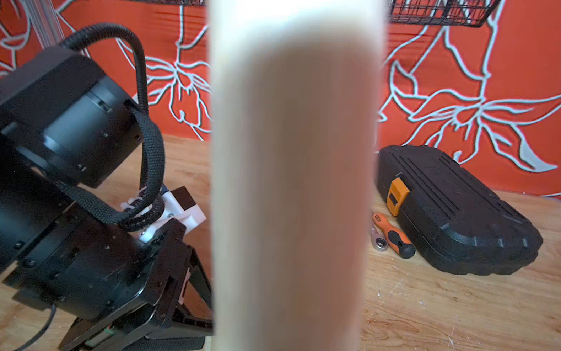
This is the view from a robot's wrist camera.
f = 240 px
Which sits further from the lens, the surface at column 462, row 205 or the surface at column 75, row 302? the surface at column 462, row 205
Report the depth value at the surface at column 124, row 259. Use cm. Round it. 16 centimeters
Can you measure the surface at column 44, row 347 to the surface at column 462, row 205? Use cm. Round it. 52 centimeters
